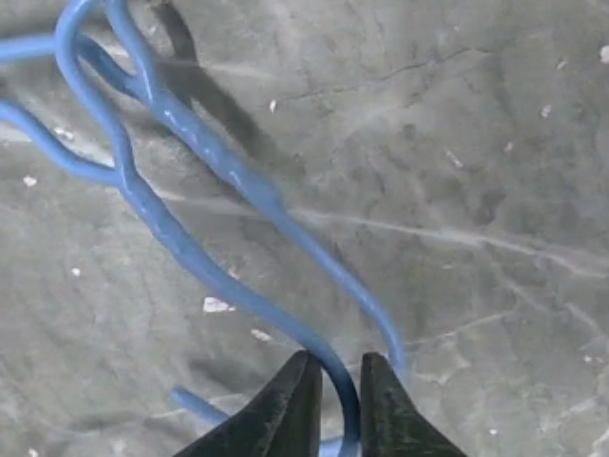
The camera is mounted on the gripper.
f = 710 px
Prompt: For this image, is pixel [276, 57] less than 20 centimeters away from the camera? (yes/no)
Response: Yes.

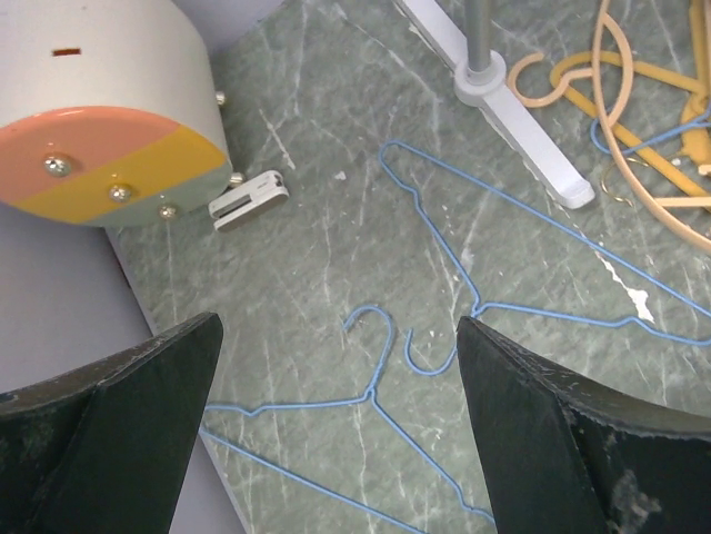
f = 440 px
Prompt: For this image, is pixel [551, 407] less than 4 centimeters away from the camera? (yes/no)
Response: No.

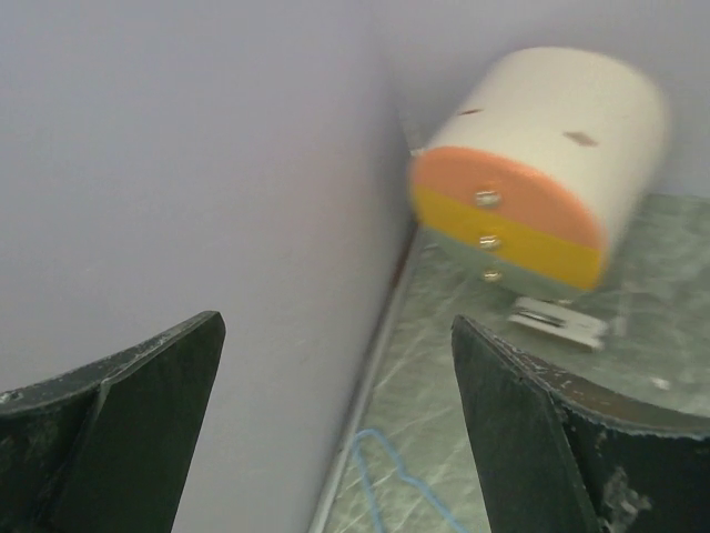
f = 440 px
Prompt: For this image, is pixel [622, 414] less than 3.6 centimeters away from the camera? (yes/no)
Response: No.

